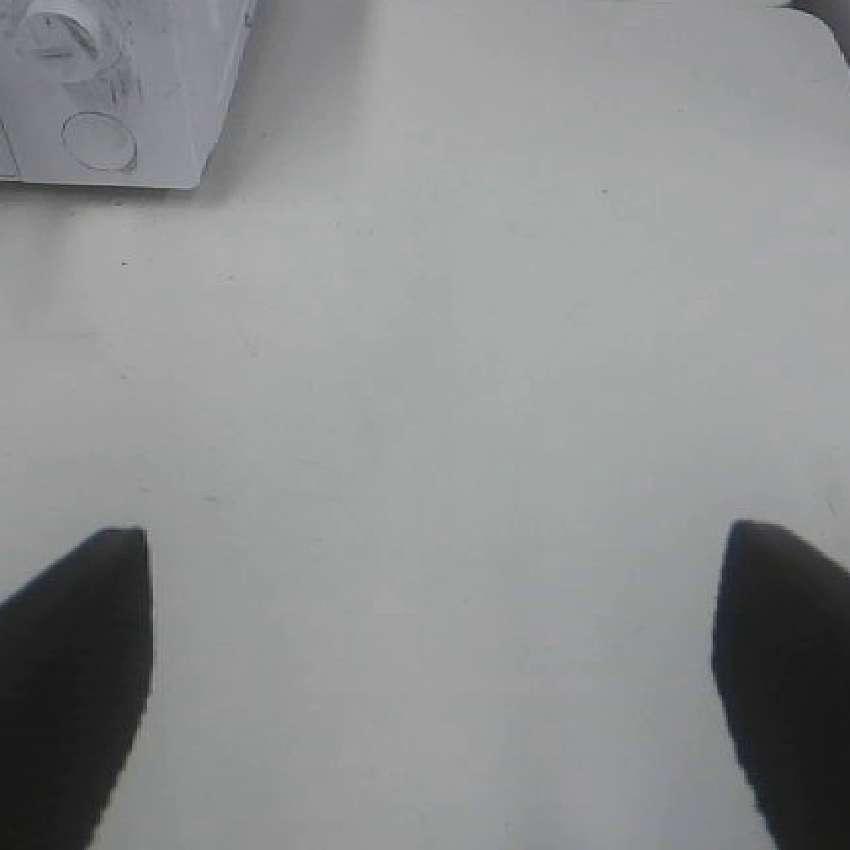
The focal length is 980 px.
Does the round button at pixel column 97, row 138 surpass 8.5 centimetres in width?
no
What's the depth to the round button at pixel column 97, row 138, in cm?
about 49.6 centimetres
